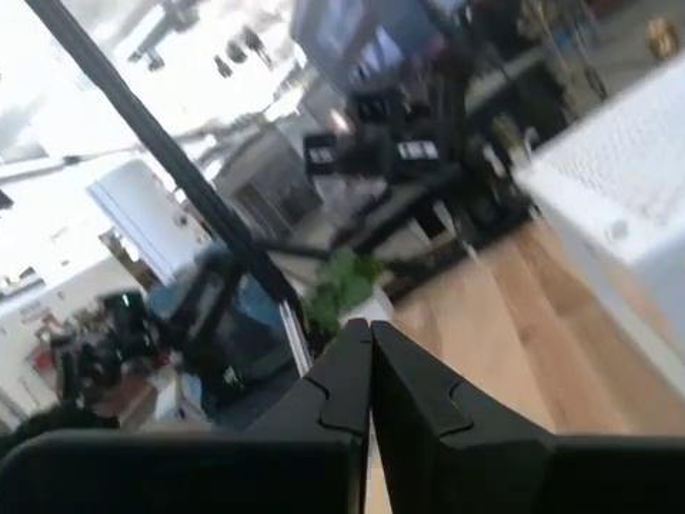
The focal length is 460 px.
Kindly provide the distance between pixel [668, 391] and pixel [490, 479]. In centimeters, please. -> 34.4 centimeters
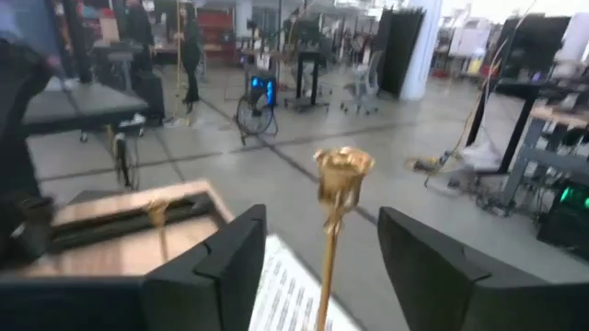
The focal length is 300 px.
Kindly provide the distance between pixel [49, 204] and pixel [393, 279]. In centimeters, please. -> 41.4 centimeters
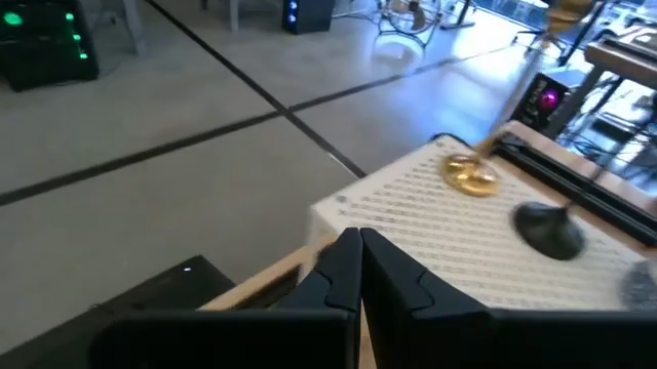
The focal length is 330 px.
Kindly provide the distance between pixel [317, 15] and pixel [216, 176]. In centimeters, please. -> 270.4 centimeters
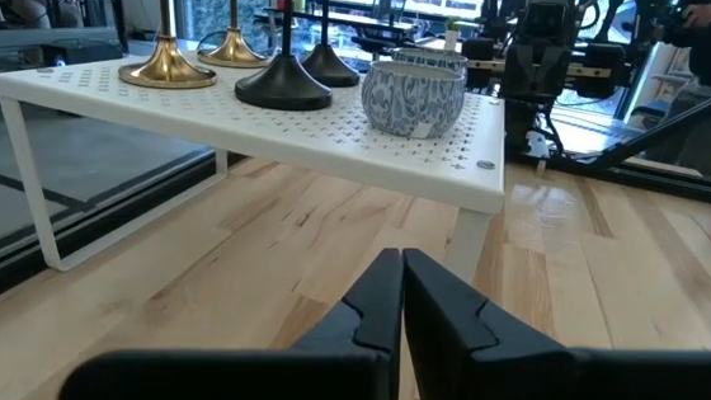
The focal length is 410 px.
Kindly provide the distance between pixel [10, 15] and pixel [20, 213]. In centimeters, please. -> 275.1 centimeters
